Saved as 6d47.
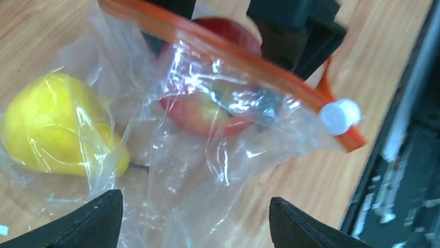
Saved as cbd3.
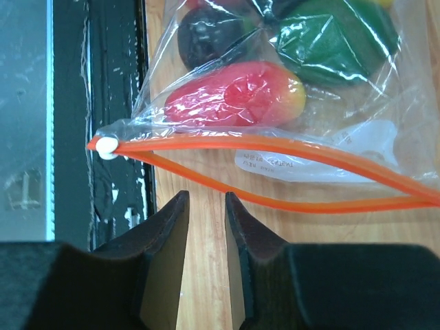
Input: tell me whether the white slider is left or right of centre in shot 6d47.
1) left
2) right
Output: 2
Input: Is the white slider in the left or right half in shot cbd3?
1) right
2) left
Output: 2
